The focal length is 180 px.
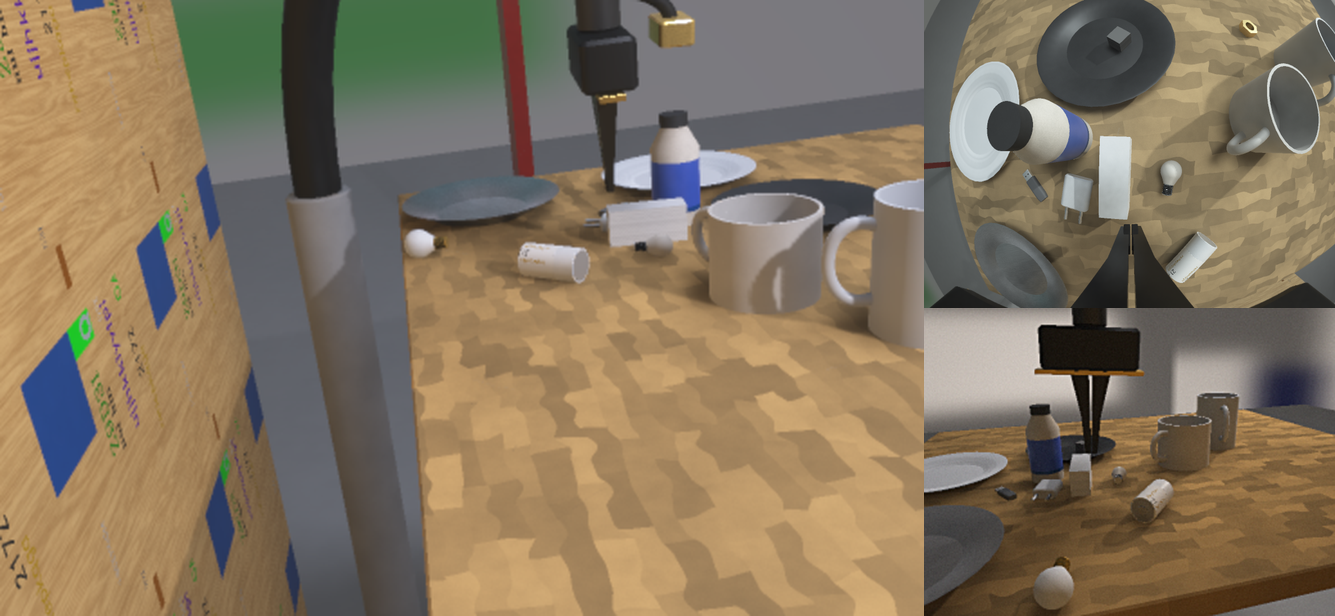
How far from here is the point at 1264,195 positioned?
19.0cm

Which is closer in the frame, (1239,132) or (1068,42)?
(1239,132)

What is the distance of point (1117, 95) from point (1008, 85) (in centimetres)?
15.9

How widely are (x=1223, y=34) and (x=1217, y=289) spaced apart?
0.39 metres

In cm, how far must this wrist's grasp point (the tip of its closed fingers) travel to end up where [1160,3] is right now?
29.3

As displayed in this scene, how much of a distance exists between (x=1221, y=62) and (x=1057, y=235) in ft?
1.04

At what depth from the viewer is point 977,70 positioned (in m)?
0.20

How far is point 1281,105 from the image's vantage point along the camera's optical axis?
171 millimetres

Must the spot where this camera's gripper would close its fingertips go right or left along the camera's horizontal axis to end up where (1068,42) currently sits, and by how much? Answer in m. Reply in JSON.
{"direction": "left", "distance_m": 0.083}

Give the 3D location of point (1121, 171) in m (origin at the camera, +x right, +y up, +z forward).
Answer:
(-0.007, -0.016, 0.162)

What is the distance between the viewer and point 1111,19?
19.2 cm

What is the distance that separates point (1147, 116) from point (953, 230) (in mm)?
2409

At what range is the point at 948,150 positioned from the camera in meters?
1.12

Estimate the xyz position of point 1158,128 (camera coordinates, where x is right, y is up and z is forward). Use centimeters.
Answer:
(3.3, 2.9, 19.6)

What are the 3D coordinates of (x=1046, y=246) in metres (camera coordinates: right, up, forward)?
(-0.118, -0.131, 0.209)

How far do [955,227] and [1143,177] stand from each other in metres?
2.29

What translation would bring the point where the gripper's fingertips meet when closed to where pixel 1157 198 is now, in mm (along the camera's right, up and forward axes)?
(31, 11, 60)

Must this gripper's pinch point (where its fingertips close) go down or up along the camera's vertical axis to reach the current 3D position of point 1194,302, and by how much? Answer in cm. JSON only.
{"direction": "down", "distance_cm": 17.7}

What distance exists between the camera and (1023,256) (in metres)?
0.21

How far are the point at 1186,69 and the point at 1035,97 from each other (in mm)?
198

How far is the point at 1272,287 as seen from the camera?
350 millimetres

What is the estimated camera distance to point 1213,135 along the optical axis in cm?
19.3

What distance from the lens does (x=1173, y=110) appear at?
0.20 m
